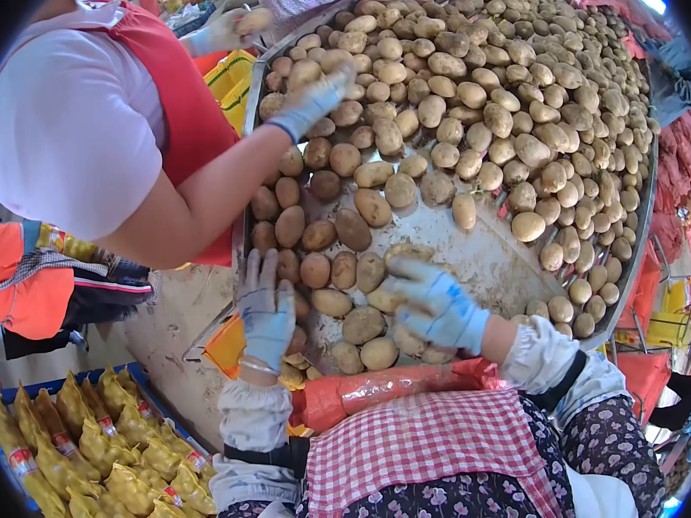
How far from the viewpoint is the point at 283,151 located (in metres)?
0.315

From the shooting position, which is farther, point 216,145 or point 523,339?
point 216,145

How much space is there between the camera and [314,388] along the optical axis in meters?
0.384

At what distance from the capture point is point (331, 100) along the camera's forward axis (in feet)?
1.083

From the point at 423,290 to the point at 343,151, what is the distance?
0.270 m

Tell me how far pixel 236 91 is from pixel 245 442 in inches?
30.97

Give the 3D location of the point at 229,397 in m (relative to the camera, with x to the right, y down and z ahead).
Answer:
(-0.157, 0.185, 0.297)

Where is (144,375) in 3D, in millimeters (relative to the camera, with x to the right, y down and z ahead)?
(-1247, 705, 1165)

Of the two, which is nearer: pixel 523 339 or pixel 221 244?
pixel 523 339

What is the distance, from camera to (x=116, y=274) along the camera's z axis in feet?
3.289

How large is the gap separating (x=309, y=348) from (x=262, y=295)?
16.1 centimetres

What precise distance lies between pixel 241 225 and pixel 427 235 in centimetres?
32.4

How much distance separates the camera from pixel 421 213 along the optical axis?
1.489ft

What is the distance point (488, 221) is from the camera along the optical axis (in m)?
0.436

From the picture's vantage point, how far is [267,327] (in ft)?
1.114

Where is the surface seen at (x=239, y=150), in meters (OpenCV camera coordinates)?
(-0.126, -0.131, 0.280)

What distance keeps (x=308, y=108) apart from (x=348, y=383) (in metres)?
0.405

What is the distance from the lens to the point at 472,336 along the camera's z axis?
0.944 feet

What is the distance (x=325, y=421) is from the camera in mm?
357

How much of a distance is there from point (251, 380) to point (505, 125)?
0.567 meters

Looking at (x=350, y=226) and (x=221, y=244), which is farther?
(x=221, y=244)

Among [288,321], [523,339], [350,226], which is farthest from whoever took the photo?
[350,226]

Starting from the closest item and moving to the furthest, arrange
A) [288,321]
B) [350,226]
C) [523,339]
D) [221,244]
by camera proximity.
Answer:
[523,339], [288,321], [350,226], [221,244]
